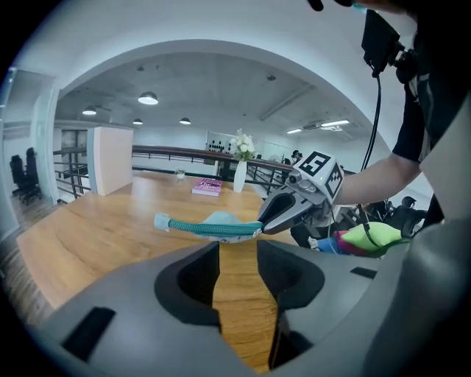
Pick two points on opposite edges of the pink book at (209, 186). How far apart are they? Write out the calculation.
Actual span ≈ 15.6 cm
Edge pixels: (195, 185), (221, 188)
Span in pixels = √((221 - 195)² + (188 - 185)²) = 26 px
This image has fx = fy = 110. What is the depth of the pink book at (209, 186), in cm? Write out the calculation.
Distance from the camera = focal length · actual span / span in pixels = 110 · 15.6 / 26 = 66.0 cm
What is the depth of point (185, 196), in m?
0.54
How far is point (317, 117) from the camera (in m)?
3.41
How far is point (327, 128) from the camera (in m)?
3.27
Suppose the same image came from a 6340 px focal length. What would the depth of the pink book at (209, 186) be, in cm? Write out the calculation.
Distance from the camera = focal length · actual span / span in pixels = 6340 · 15.6 / 26 = 3804.0 cm
